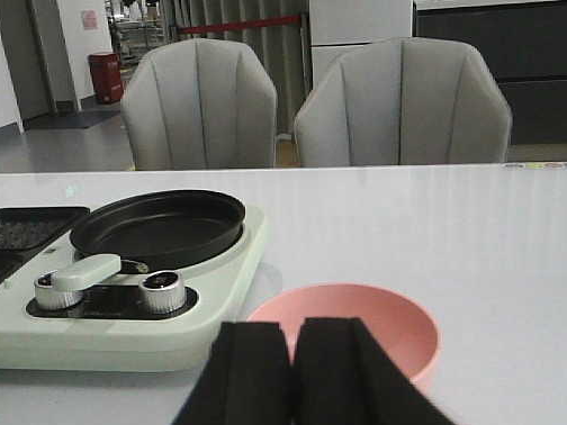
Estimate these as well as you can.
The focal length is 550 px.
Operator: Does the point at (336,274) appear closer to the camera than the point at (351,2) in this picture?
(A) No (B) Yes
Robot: (B)
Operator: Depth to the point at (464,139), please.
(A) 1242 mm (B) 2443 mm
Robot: (A)
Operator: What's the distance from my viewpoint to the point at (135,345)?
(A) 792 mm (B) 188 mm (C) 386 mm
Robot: (C)
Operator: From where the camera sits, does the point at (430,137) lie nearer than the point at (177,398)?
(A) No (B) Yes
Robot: (A)
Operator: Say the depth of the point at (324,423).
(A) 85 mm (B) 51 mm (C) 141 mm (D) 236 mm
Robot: (A)
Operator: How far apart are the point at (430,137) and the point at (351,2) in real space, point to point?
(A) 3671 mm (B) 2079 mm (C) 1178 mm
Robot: (B)
